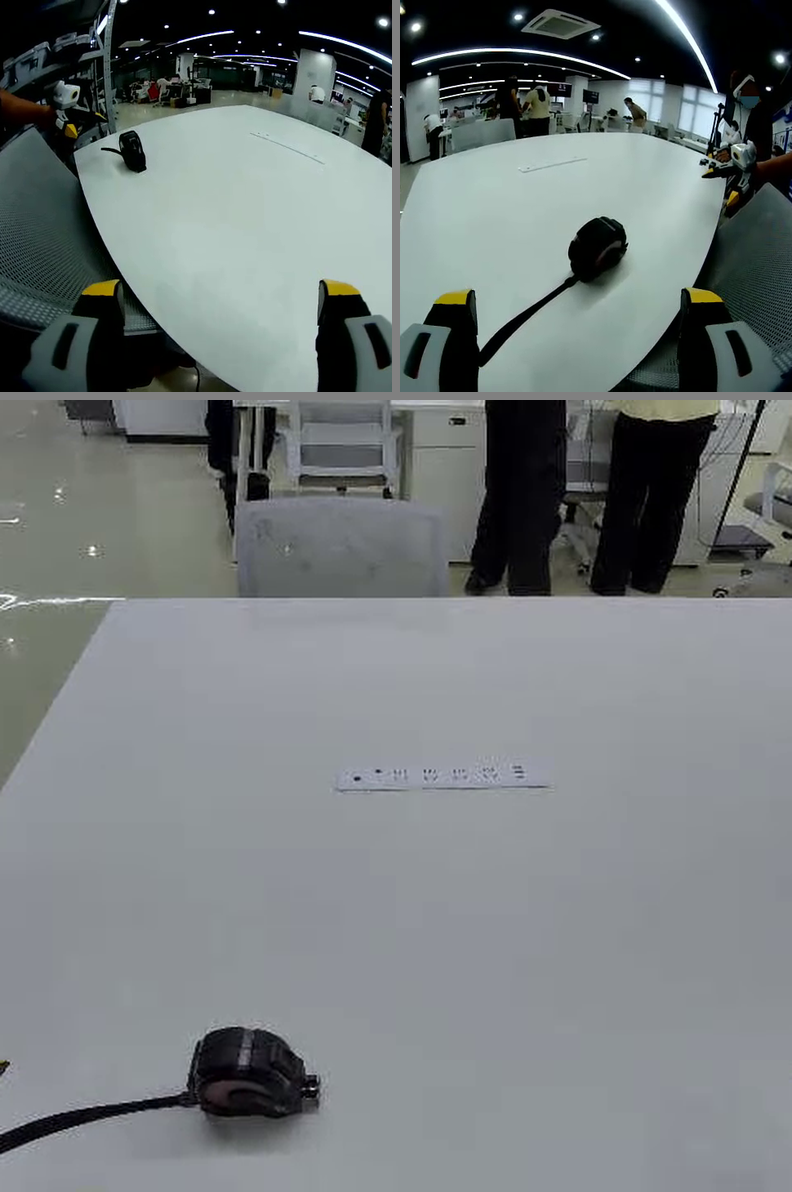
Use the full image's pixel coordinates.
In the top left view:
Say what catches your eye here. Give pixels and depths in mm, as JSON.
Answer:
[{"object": "tape measure", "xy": [133, 150], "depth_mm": 385}]

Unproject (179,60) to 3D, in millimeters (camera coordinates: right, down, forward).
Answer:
(-794, -4748, 4712)

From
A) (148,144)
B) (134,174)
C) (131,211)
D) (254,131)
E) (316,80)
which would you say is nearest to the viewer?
(131,211)

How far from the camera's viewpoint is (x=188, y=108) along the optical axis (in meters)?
4.144

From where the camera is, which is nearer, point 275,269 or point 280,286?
point 280,286

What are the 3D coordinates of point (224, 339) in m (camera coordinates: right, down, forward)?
(0.024, 0.155, 0.138)

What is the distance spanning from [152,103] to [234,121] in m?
5.141

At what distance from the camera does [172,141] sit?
1.785ft

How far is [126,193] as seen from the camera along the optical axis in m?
0.342

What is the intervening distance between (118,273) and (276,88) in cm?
680.8

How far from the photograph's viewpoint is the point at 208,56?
4.765m

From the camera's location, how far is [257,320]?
0.493 ft

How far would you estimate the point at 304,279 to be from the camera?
0.592 ft

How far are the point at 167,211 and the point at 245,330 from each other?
0.718 feet

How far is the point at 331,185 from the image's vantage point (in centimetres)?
34.7

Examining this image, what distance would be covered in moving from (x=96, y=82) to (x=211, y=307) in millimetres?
1810

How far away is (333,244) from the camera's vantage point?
0.706 feet

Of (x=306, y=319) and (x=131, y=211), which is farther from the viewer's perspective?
(x=131, y=211)
